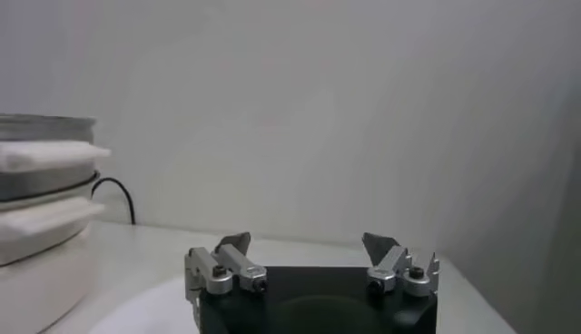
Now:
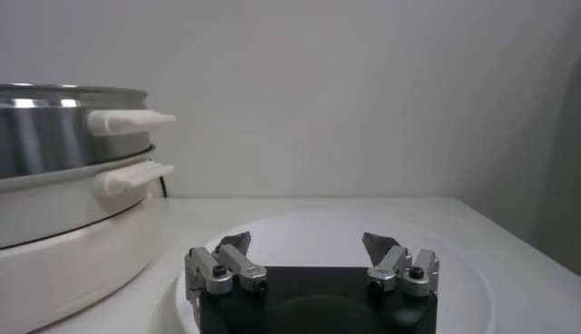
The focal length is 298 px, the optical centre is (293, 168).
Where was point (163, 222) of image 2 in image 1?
[115, 255]
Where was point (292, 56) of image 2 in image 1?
[276, 87]
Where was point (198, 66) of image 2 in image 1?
[178, 90]
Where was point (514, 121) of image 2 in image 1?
[516, 176]
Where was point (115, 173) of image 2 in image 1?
[16, 216]
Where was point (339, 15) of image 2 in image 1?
[327, 49]
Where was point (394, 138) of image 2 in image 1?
[380, 183]
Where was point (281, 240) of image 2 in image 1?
hidden
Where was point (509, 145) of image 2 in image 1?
[510, 203]
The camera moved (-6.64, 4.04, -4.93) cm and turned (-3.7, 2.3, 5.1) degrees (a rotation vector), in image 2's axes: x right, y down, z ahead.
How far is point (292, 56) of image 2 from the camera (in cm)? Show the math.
Match in image 1: (276, 87)
Lens distortion: small
With the camera's turn undone = (276, 87) rotated by (3.7, -2.3, -5.1) degrees = (255, 68)
Shift in x = 255 - 292 = -37 px
Pixels from centre = 255 - 293 = -38 px
Depth = (focal length * move right - pixels from centre * move ahead) / shift = (298 * (-6.64) - (-38) * (-4.93)) / (-37) = (-1978.72 - 187.34) / (-37) = -2166.06 / (-37) = 58.5 cm
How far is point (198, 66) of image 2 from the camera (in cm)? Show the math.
Match in image 1: (178, 90)
Lens distortion: small
With the camera's turn undone = (178, 90) rotated by (3.7, -2.3, -5.1) degrees = (154, 79)
Shift in x = 154 - 198 = -44 px
Pixels from centre = 154 - 293 = -139 px
Depth = (focal length * move right - pixels from centre * move ahead) / shift = (298 * (-6.64) - (-139) * (-4.93)) / (-44) = (-1978.72 - 685.27) / (-44) = -2663.99 / (-44) = 60.5 cm
